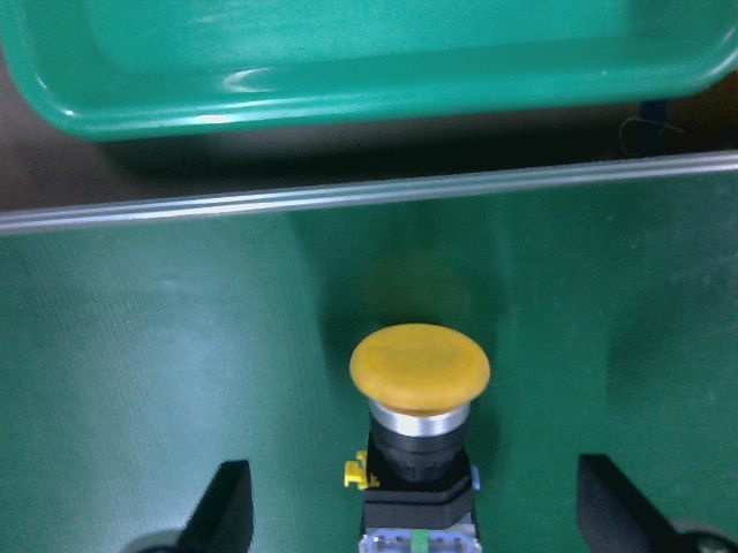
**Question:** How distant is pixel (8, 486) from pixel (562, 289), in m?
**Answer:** 0.204 m

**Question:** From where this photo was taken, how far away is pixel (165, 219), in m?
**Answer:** 0.157 m

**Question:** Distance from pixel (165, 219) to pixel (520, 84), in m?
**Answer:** 0.120 m

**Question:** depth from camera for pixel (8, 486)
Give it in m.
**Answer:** 0.193 m

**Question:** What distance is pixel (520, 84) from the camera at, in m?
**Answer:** 0.175 m

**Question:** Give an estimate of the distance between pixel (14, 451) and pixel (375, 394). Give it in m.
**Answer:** 0.135 m

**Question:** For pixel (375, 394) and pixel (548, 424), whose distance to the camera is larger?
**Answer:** pixel (548, 424)

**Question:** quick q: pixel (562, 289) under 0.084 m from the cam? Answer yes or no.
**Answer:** no

